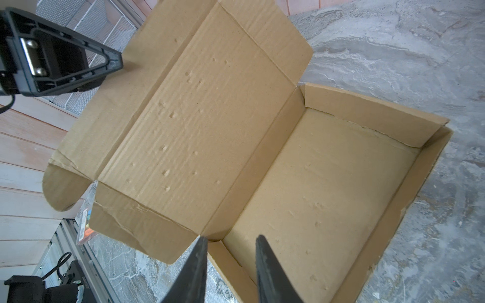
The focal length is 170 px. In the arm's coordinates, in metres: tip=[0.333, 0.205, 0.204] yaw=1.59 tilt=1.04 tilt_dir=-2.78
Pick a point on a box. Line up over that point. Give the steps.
Box: pixel (224, 154)
Where the gripper would land: (294, 242)
Offset right in the picture ≈ -0.063 m
Offset up in the picture ≈ 0.108 m
Picture right, in the arm's axes = (cos(yaw), sin(yaw)) = (cos(1.59), sin(1.59)) = (-0.019, 1.000)
Picture up, in the arm's axes = (-sin(yaw), cos(yaw)) = (-1.000, -0.019)
Move = offset right × picture right + offset up × picture up = -0.063 × (-0.019, 1.000) + 0.108 × (-1.000, -0.019) = (-0.107, -0.065) m
New position = tip + move = (0.333, 0.205) + (-0.107, -0.065) = (0.226, 0.140) m
Distance to move = √((-0.107)² + (-0.065)²) = 0.125 m
Lined up to begin with (within 0.02 m)? 0.125 ≥ 0.02, so no
